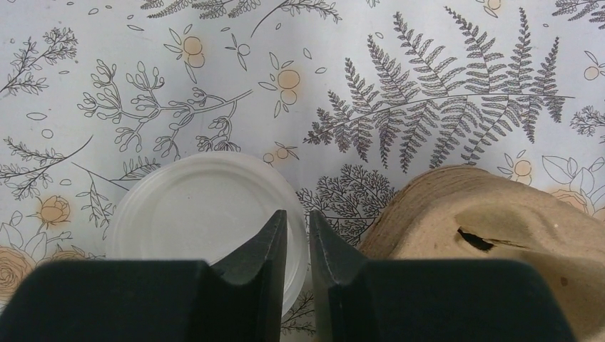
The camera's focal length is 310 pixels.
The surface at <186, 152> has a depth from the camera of 18.5 cm.
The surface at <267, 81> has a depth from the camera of 17.9 cm.
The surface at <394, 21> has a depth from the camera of 17.4 cm.
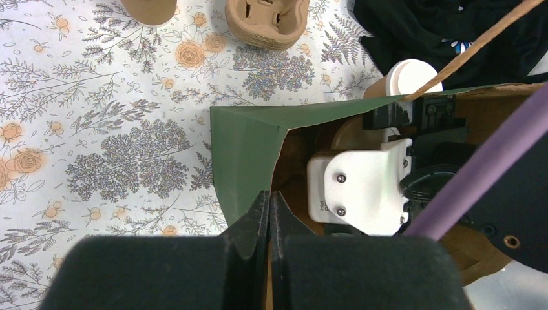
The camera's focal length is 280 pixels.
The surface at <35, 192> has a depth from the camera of 33.2 cm.
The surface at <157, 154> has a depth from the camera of 37.4 cm.
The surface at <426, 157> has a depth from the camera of 19.4 cm.
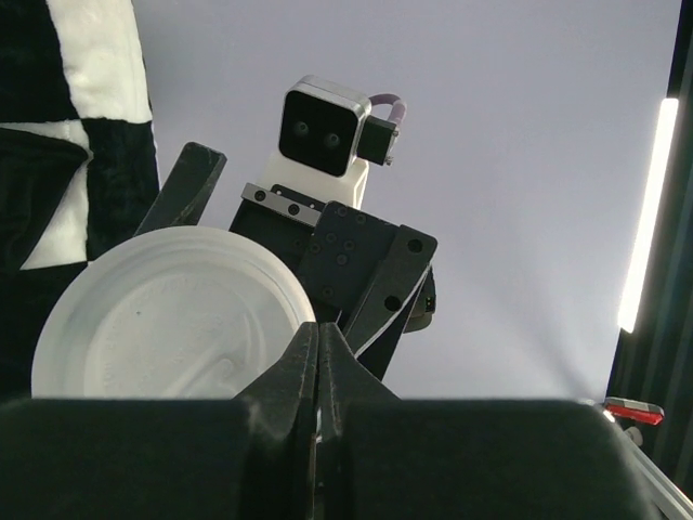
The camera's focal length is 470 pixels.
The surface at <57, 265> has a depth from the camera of 42.5 cm.
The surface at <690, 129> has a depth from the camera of 216.5 cm.
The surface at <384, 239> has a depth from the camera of 23.8 cm.
